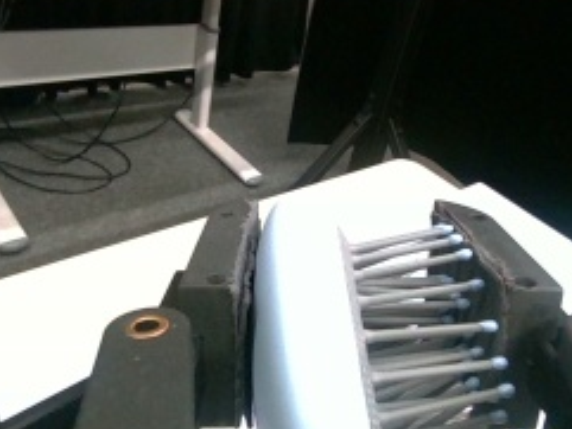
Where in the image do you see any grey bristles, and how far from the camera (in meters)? 428,342, 0.09m
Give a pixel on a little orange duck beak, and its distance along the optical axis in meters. The camera can't see the little orange duck beak from here.
